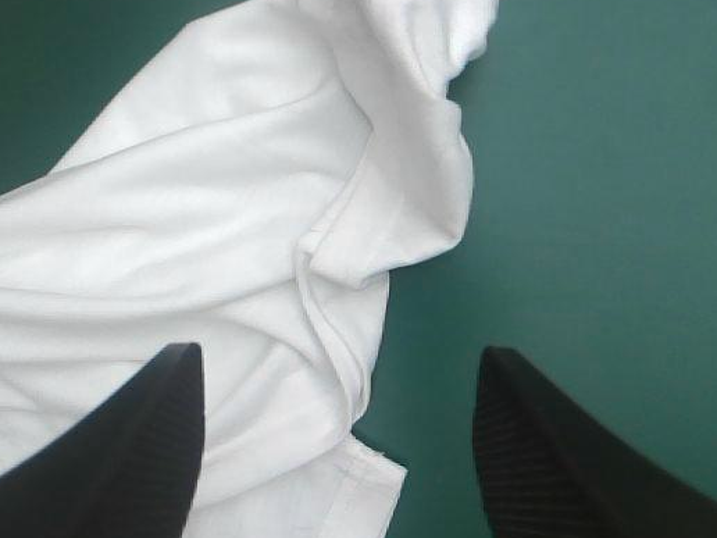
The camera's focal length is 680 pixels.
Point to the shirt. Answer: (209, 218)
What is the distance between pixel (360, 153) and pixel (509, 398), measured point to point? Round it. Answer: Approximately 0.20 m
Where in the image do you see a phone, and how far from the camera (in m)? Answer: No phone visible
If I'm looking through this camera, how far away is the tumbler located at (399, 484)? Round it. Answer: Tumbler not found
